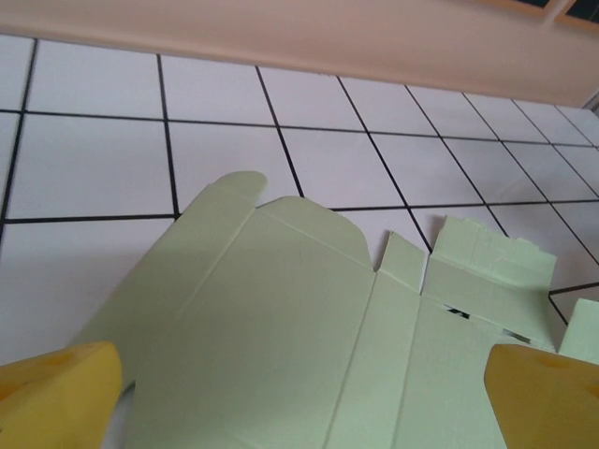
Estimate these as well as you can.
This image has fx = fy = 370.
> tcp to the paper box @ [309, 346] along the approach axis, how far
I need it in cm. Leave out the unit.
10.3
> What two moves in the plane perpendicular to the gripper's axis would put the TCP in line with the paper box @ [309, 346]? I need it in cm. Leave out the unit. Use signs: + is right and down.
0.5, 9.6
